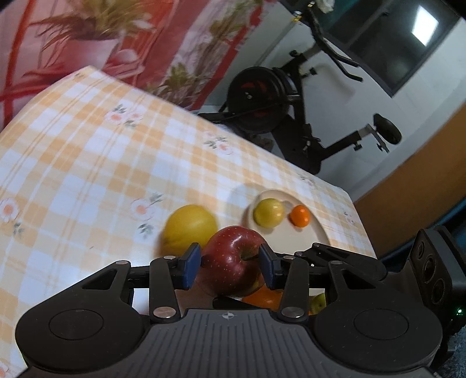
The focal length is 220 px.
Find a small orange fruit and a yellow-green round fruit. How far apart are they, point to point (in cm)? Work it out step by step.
Small orange fruit: pixel (300, 215), depth ≈ 37.8 cm
Yellow-green round fruit: pixel (269, 211), depth ≈ 32.1 cm
Offset in the image plane ≈ 6.9 cm
Depth offset = 37.8 - 32.1 = 5.7 cm
Straight-line distance = sqrt(offset in the image plane^2 + depth offset^2) = sqrt(6.9^2 + 5.7^2) = 8.9 cm
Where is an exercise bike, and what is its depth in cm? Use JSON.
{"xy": [261, 95], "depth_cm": 129.5}
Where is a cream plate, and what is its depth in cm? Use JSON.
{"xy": [287, 238], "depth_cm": 36.0}
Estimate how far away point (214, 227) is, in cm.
23.0
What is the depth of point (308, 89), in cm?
136.9
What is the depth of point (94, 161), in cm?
24.3
